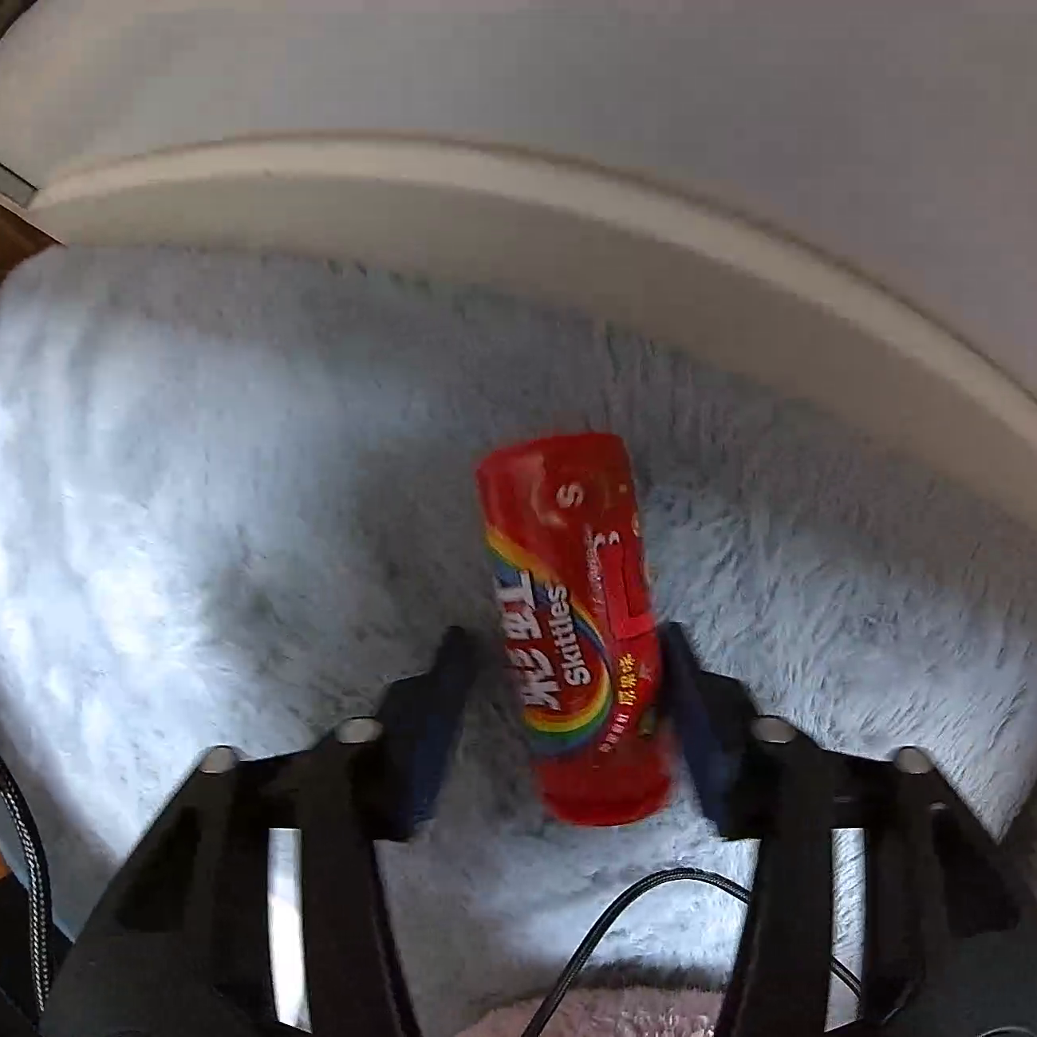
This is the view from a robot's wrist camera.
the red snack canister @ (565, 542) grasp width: 3.1 centimetres
